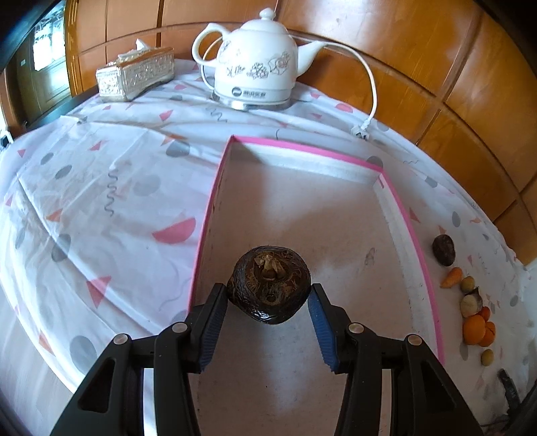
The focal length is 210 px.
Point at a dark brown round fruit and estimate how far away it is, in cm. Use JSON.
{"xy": [269, 283], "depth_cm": 10.2}
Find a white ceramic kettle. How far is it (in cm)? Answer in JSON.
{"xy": [258, 64], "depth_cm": 23.6}
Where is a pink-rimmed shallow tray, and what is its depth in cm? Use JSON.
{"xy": [331, 206], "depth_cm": 20.0}
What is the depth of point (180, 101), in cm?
28.7
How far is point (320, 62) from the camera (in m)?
0.313
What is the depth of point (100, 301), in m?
0.109
